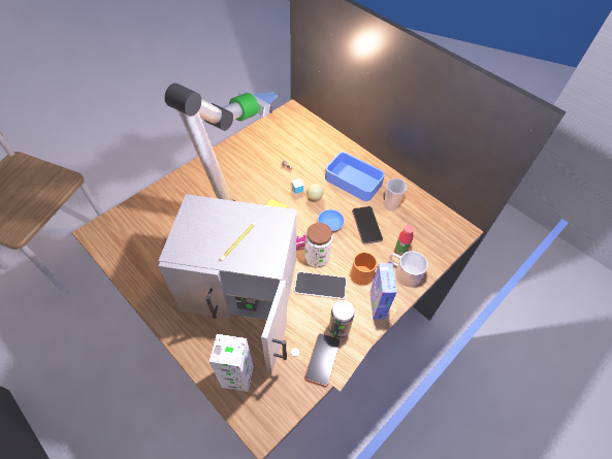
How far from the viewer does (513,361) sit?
6.552 ft

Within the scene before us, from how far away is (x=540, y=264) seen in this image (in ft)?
7.560

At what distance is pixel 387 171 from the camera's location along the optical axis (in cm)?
164.5

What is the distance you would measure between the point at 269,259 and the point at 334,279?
33.7cm

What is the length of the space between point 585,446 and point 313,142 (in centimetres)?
169.4

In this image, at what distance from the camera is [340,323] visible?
117.0 cm

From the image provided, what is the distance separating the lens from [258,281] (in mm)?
1207

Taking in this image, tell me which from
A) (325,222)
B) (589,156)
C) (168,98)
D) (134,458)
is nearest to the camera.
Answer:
(168,98)

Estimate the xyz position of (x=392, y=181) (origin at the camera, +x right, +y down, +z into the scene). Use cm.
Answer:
(29.8, -16.6, 148.7)

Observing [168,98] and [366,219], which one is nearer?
[168,98]

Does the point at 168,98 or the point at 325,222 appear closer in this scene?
the point at 168,98

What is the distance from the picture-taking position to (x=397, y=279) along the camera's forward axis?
1368 mm

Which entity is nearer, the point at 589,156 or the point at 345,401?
the point at 345,401

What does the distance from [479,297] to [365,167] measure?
3.421ft

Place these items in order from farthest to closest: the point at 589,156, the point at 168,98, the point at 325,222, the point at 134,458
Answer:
the point at 589,156 → the point at 134,458 → the point at 325,222 → the point at 168,98

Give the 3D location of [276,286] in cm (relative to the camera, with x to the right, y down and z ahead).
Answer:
(-8.3, 15.8, 119.9)

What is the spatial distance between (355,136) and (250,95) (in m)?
0.584

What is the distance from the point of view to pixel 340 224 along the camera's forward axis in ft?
4.884

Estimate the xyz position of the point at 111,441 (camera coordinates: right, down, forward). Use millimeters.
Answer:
(-796, 873, 1763)

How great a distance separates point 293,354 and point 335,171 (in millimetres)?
719

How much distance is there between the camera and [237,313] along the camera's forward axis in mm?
1293

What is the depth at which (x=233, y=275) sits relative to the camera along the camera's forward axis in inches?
47.81

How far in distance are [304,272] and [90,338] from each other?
4.088 ft
